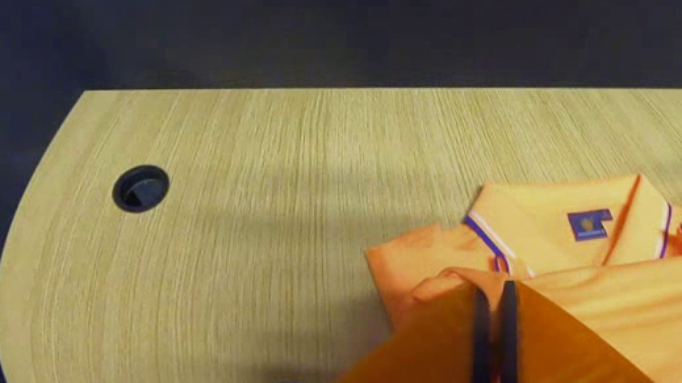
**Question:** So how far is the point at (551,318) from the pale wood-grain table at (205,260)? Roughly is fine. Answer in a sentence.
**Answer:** The direct distance between the point at (551,318) and the pale wood-grain table at (205,260) works out to 10 in.

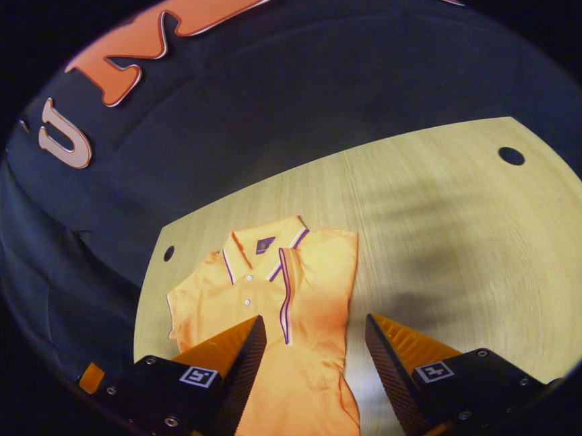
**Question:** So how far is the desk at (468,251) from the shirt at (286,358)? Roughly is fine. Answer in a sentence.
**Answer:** The direct distance between the desk at (468,251) and the shirt at (286,358) works out to 11 in.

